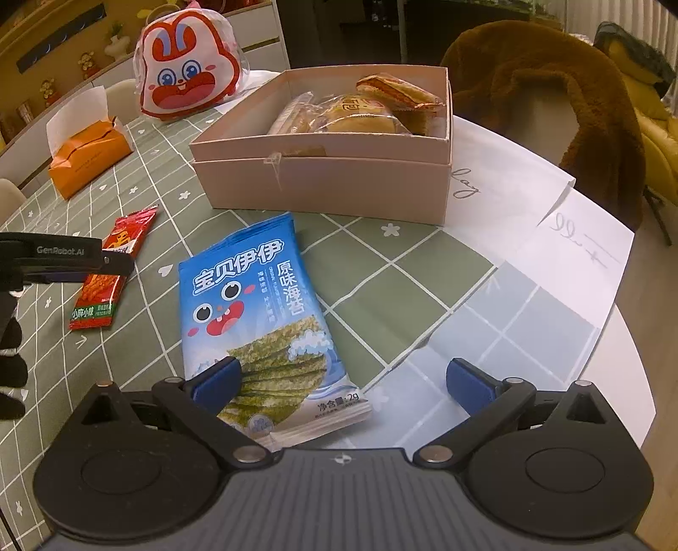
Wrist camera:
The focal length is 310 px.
[request] distance camera the spot at 178,295
Give it in centimeters. Roughly is fine. Spell it out.
[reply] twenty-one centimetres
[request] Could you work out the distance between the spot at 529,118 and the spot at 465,337 (centimeters)? Roughly is fine. Spell it out.
[reply] fifty-six centimetres
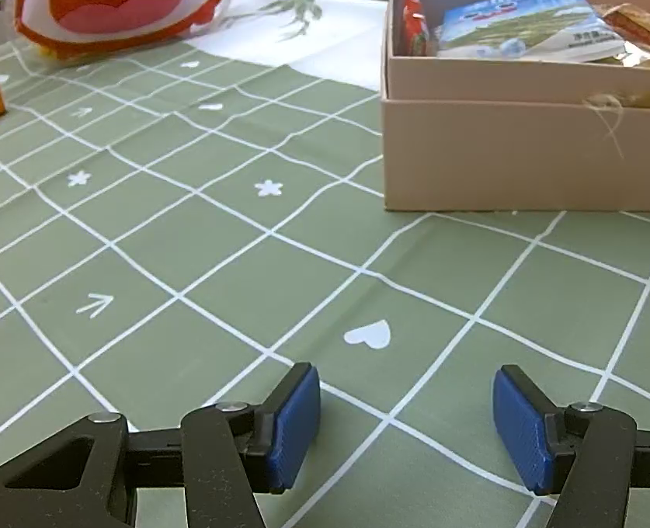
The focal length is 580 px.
[request] distance camera the spot at 1,99
Give it in centimeters. Roughly is fine. Spell it out.
[reply] forty centimetres
[request] Could you work out the distance between the spot at 370,194 and the spot at 64,165 (centimeters)? Roughly is fine. Spell it out.
[reply] eighteen centimetres
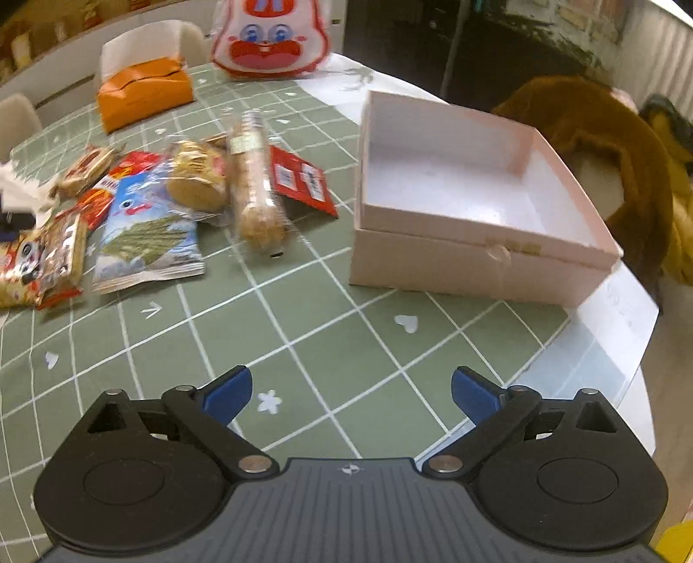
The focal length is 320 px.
[request] distance camera the spot at 300,195
Give it in centimeters. Roughly is fine. Spell it out.
[reply] twenty-four centimetres
[request] Could you work out the distance between the spot at 300,195 and the spot at 327,276 (centimeters)? Roughly is fine. Spell it out.
[reply] seven centimetres
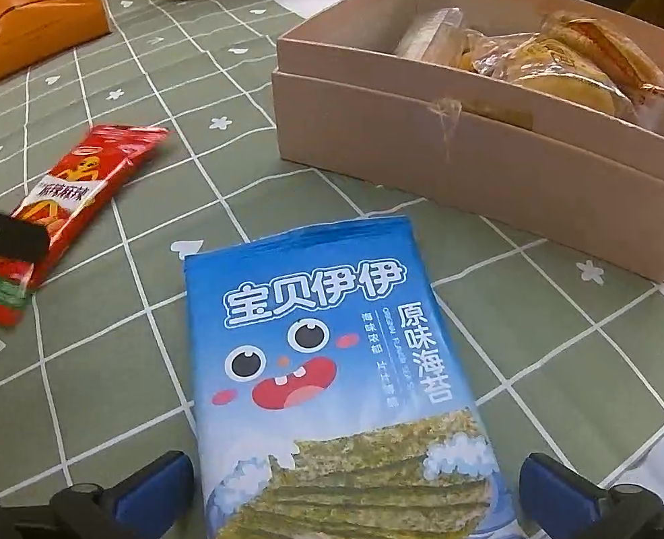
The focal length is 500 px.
[request] distance camera the spot at 636,25
Give it in centimeters. Roughly is fine. Spell it out.
[reply] twenty-eight centimetres
[request] Could you work out the distance between the spot at 554,278 and the spot at 41,373 (centimeters)? Roughly is fine. Spell it out.
[reply] twenty-one centimetres
